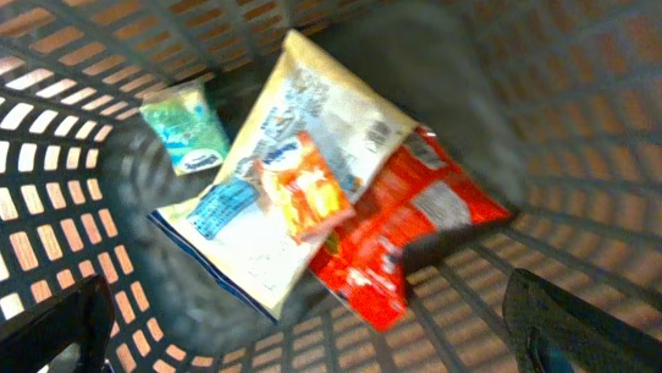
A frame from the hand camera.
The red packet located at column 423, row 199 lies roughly 0.232 m from the fingertips.
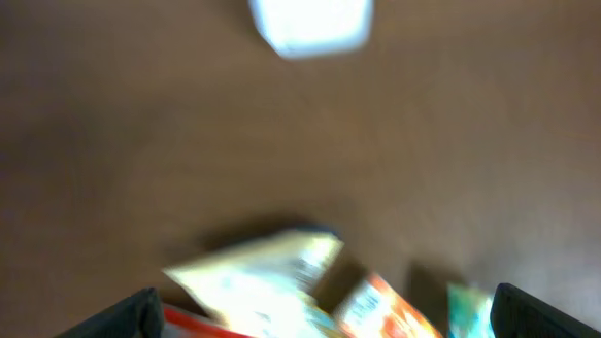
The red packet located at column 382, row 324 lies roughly 0.176 m from the fingertips.
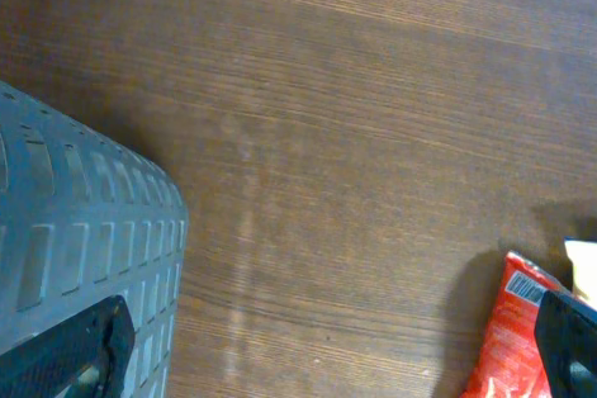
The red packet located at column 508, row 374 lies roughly 0.271 m from the fingertips.
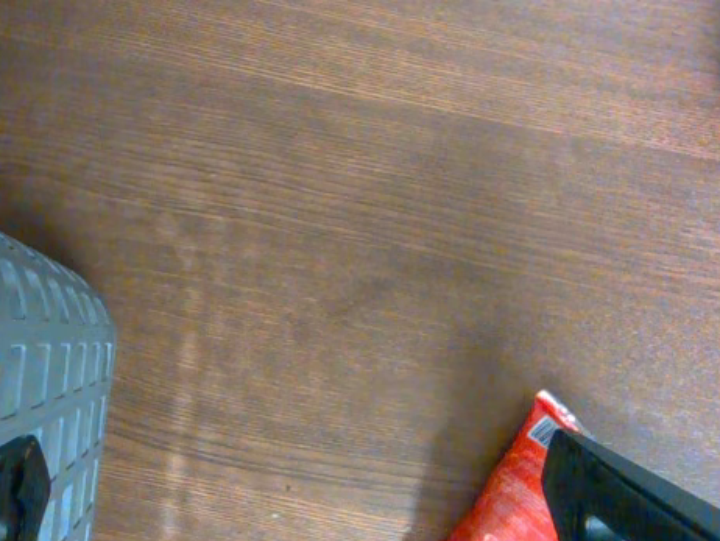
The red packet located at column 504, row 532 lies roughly 0.271 m from the fingertips.
